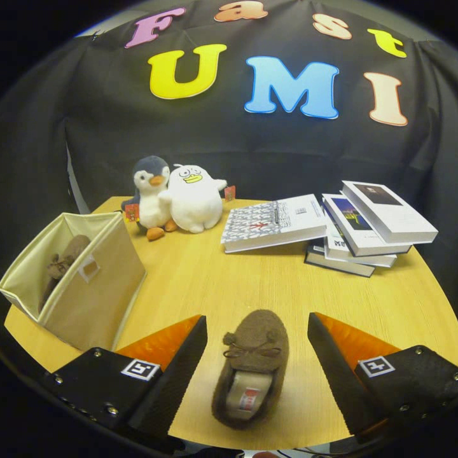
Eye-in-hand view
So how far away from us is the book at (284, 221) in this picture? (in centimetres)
46.0 cm.
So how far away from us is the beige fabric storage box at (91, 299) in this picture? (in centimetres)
21.2 cm.
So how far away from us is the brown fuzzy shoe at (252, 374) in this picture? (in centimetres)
23.1 cm.
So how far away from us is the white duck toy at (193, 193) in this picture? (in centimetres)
47.6 cm.
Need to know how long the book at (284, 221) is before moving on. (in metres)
0.237 m.
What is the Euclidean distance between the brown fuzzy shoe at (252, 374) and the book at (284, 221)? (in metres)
0.359 m.
